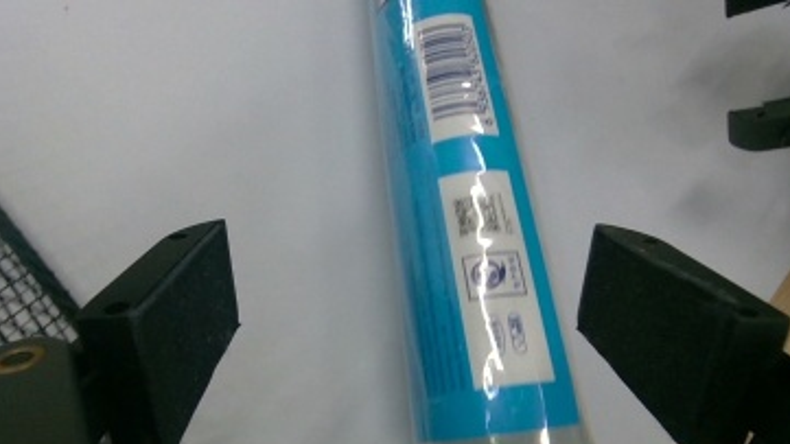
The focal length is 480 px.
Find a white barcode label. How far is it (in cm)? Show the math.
Pixel: (456, 88)
Edge pixels: (423, 83), (483, 72)
Size in the image = sqrt((483 - 423)^2 + (83 - 72)^2) = 61 px
Actual size ≈ 2.4 cm
Distance from the camera = focal length * actual size / size in the image = 480 * 2.4 / 61 = 18.9 cm
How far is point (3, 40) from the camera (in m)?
0.254
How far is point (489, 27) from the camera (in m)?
0.204
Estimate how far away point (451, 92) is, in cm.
18.5
